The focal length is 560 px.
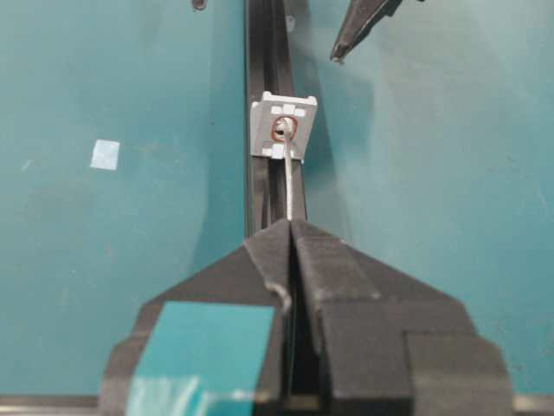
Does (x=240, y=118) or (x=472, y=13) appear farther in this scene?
(x=472, y=13)

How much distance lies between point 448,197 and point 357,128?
0.059 m

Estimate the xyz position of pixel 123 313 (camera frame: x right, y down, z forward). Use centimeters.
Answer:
(-5.3, 3.4, 19.8)

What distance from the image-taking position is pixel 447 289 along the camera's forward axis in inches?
9.26

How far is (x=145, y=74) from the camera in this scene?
0.287 m

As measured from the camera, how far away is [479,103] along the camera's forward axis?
33.2cm

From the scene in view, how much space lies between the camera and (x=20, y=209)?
0.715 feet

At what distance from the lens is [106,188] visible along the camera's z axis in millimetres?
233

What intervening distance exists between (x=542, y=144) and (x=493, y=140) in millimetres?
31

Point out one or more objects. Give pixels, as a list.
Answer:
- wire (289, 186)

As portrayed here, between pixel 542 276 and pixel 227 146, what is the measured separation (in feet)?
0.506

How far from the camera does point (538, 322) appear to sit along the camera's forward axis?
0.765ft

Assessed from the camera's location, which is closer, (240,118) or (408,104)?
(240,118)

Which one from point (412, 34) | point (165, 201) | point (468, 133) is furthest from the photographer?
point (412, 34)

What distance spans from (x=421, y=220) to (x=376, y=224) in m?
0.023

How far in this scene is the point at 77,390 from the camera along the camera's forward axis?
0.178m

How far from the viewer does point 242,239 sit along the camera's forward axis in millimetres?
230

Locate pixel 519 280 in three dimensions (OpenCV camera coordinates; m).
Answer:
(0.108, 0.028, 0.246)
